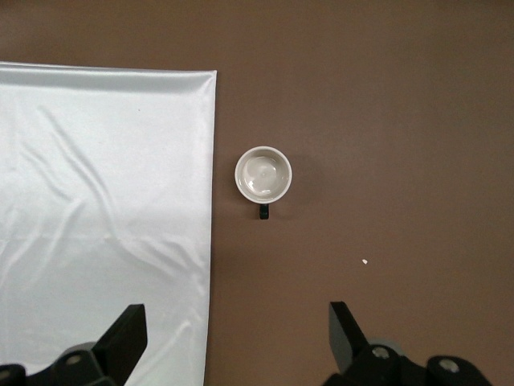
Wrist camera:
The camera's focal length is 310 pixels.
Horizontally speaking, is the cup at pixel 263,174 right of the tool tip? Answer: yes
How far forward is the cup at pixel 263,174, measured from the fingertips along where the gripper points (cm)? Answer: about 43.8 centimeters
